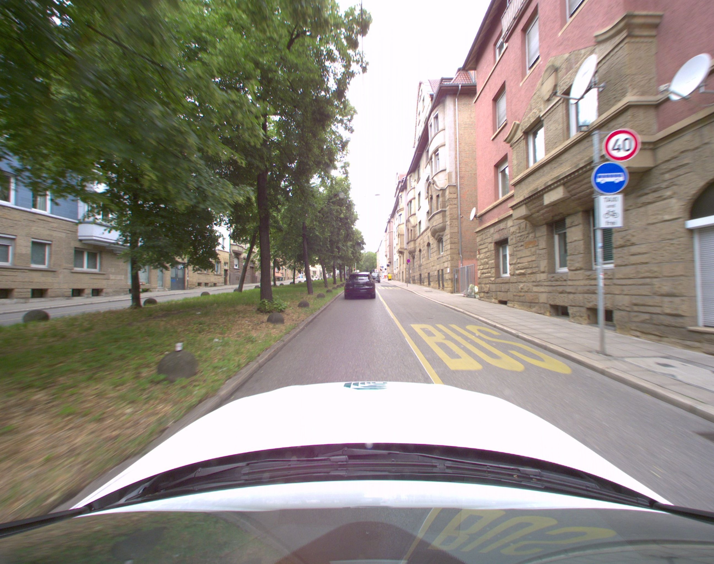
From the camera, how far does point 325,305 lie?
1288cm

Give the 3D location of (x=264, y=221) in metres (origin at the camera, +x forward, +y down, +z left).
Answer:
(9.55, -2.07, 3.48)

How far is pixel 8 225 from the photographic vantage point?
1392cm

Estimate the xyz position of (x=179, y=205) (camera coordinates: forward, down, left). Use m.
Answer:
(4.05, -1.12, 2.76)

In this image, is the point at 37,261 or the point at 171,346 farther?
the point at 37,261

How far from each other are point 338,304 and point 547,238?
30.9 ft

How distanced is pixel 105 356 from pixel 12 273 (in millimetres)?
17229

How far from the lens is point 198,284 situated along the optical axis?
3004 centimetres

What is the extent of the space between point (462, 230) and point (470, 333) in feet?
47.4

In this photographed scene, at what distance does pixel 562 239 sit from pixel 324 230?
14583 mm

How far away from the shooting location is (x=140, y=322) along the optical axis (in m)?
7.36

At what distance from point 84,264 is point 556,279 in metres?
26.7

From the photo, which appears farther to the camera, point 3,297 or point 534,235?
point 3,297

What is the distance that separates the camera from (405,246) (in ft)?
139

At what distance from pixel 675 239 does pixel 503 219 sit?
6.95 meters

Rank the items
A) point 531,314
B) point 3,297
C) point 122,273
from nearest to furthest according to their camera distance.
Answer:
point 531,314 < point 3,297 < point 122,273

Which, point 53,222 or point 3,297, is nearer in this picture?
point 3,297

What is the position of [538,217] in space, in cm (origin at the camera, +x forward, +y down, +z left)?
(937, -217, -620)

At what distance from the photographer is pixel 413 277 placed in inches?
1358

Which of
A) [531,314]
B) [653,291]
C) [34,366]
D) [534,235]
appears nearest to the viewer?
[34,366]

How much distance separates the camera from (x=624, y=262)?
6554 millimetres

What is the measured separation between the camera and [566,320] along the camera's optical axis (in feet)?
27.0

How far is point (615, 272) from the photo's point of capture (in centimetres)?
680
